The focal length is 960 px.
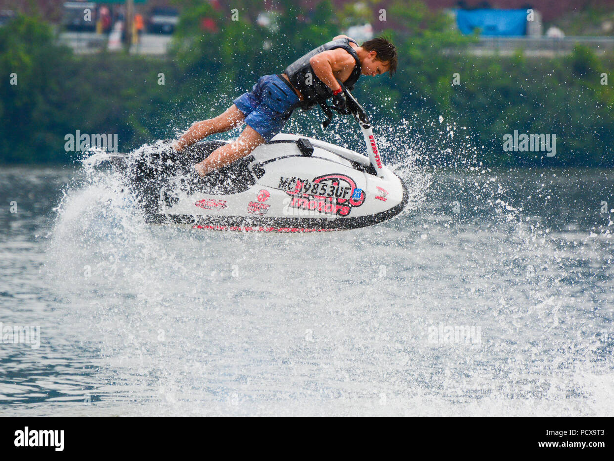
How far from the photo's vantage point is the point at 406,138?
3268 cm

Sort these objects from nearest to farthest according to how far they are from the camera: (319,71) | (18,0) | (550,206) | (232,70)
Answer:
(319,71)
(550,206)
(232,70)
(18,0)

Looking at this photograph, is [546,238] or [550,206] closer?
[546,238]

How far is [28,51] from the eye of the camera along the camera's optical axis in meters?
36.9

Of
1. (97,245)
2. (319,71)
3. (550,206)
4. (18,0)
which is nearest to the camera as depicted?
(319,71)

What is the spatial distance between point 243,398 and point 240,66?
2580cm

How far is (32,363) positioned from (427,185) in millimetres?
4874

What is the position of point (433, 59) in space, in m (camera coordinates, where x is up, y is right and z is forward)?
(6.42, 4.74, 35.89)

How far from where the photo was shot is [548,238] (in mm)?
19144

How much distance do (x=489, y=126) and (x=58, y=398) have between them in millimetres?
27042

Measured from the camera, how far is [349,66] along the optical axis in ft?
30.2

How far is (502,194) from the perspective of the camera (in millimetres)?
25924

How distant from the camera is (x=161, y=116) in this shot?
33.5 meters

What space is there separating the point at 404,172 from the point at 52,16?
3431 cm

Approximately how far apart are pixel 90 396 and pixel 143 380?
0.67 m

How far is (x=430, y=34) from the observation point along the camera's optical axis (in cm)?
3752

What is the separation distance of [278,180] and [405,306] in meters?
4.27

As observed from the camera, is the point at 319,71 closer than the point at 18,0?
Yes

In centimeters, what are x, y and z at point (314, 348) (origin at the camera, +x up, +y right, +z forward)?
(-138, 8, 1117)

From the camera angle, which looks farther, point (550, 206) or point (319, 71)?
point (550, 206)

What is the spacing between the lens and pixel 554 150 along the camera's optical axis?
1370 inches

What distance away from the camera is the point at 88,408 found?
937 cm

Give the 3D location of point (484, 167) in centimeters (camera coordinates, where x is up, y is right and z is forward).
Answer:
(221, 627, 3370)
